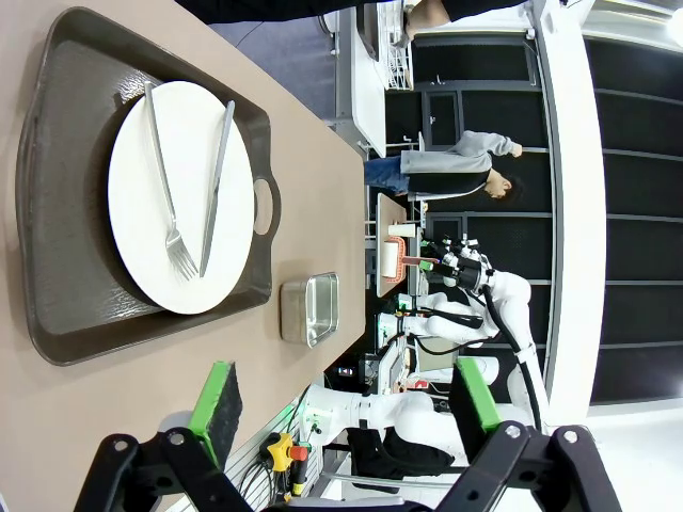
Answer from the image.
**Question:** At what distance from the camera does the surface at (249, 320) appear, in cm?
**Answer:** 56.8cm

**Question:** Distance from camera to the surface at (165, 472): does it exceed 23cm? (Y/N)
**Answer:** N

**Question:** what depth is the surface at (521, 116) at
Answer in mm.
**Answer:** 4284mm

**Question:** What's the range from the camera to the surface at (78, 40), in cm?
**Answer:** 24.5cm

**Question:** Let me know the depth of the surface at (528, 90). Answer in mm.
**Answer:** 4186mm

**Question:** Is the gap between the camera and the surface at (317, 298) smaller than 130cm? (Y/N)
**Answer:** Y

